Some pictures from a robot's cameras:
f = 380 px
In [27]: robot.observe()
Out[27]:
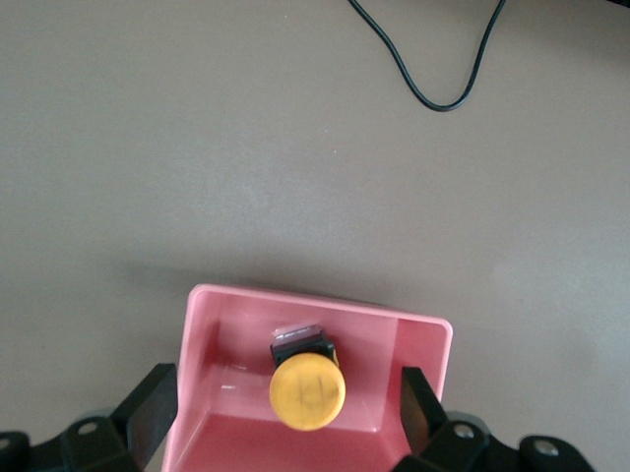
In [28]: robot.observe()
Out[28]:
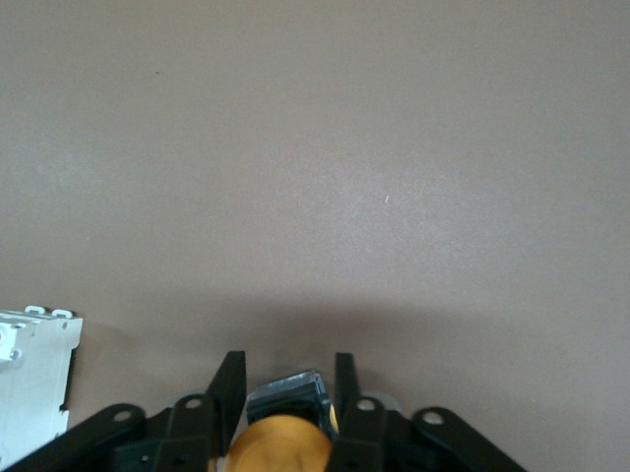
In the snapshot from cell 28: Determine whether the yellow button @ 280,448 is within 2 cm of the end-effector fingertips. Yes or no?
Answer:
No
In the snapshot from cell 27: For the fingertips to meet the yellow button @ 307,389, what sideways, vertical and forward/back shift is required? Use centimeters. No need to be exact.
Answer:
right: 1 / down: 2 / forward: 3
